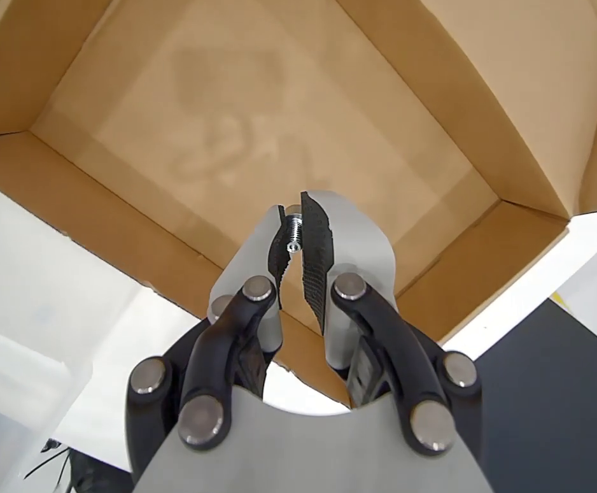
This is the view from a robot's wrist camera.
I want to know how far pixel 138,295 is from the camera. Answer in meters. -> Estimated at 0.27 m.
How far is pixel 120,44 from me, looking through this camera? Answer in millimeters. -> Maybe 185 mm.
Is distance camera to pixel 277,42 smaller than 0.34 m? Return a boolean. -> true
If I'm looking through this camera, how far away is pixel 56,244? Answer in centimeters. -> Somewhere near 24 cm.
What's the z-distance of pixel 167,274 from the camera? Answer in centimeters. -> Somewhere near 21 cm.
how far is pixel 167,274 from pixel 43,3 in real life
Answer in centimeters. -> It comes to 16 cm.
